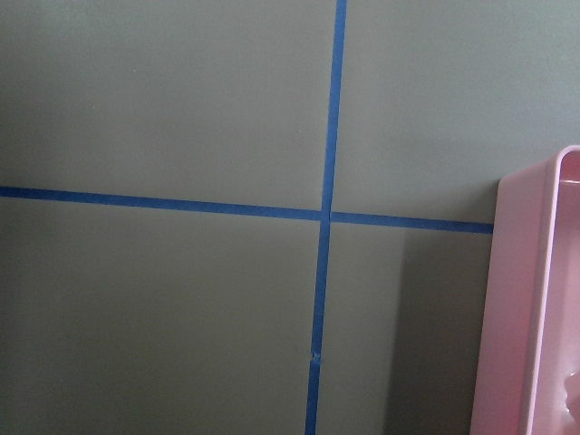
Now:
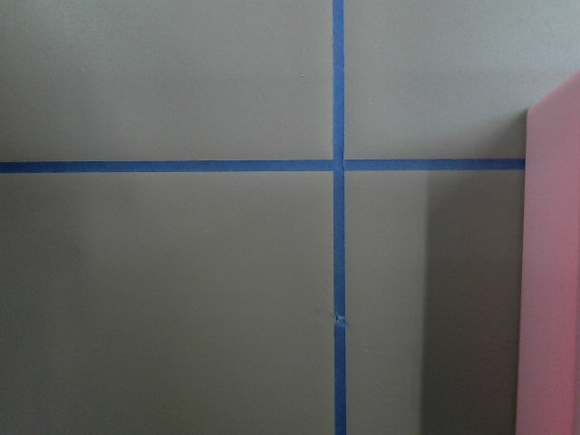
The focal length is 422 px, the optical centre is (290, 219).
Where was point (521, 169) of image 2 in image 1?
[489, 232]
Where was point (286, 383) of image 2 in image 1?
[262, 412]
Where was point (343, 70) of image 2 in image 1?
[337, 129]
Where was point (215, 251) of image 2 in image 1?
[205, 286]
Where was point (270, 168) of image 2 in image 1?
[263, 213]
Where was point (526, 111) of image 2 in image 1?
[498, 180]
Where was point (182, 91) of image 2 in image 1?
[186, 135]
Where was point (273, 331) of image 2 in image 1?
[254, 363]
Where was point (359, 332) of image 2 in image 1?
[332, 369]
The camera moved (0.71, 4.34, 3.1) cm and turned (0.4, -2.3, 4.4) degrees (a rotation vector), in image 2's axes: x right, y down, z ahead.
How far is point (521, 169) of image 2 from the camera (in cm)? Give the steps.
In image 1: (489, 232)
Lens distortion: small
Corrected for the turn = (489, 232) rotated by (-0.4, 2.3, -4.4) degrees = (511, 219)
Disparity in y = 219 - 169 = 50 px
Pixels from centre = 219 - 219 = 0 px
Depth = (focal length × move down - pixels from centre × move ahead) / disparity = (422 × 4.34 - 0 × 3.1) / 50 = (1831.48 - 0) / 50 = 1831.48 / 50 = 36.6 cm
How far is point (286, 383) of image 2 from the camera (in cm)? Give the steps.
In image 1: (262, 412)
Lens distortion: small
Corrected for the turn = (262, 412) rotated by (-0.4, 2.3, -4.4) degrees = (294, 416)
Disparity in y = 416 - 383 = 33 px
Pixels from centre = 416 - 219 = 197 px
Depth = (focal length × move down - pixels from centre × move ahead) / disparity = (422 × 4.34 - 197 × 3.1) / 33 = (1831.48 - 610.7) / 33 = 1220.78 / 33 = 37.0 cm
